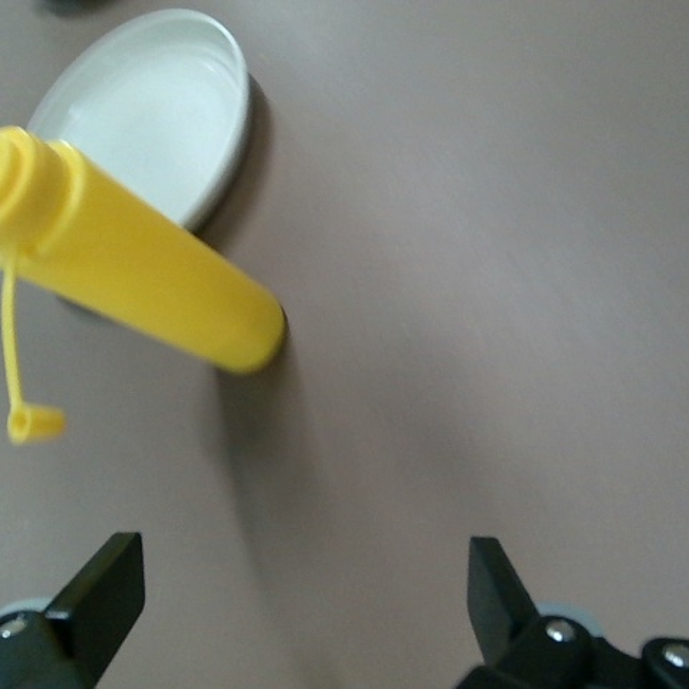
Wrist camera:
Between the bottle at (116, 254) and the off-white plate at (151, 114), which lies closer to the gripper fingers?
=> the bottle
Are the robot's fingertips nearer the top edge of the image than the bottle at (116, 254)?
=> no
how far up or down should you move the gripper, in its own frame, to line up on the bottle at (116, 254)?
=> up: 8.9 cm
